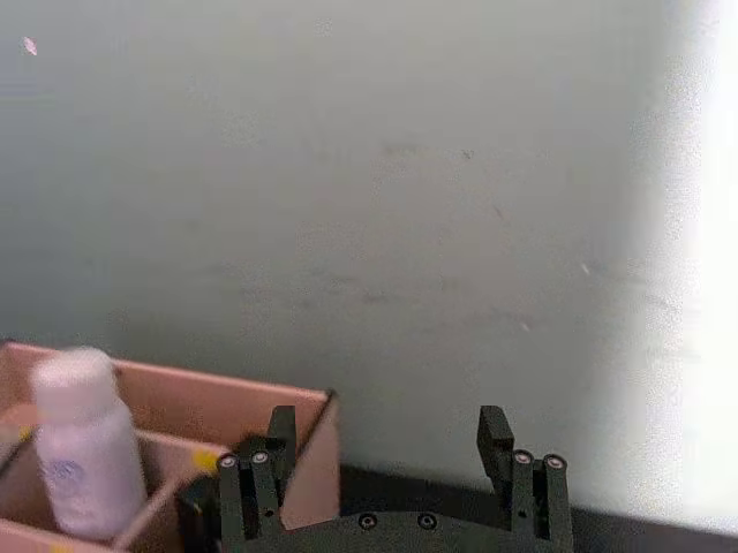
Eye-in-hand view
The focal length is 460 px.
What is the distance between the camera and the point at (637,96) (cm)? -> The point at (637,96) sits about 28.6 cm away.
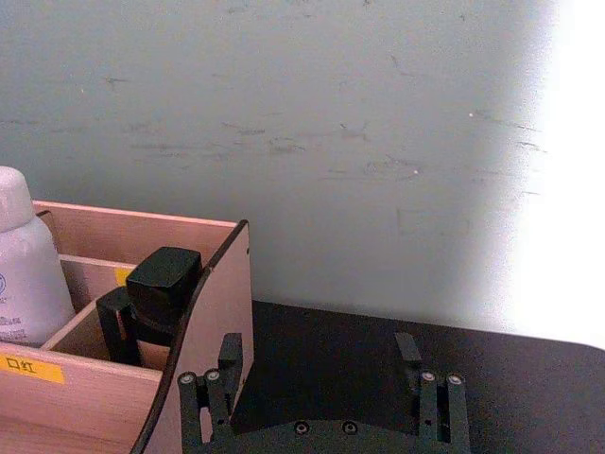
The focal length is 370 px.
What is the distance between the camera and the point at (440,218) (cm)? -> The point at (440,218) sits about 34.5 cm away.
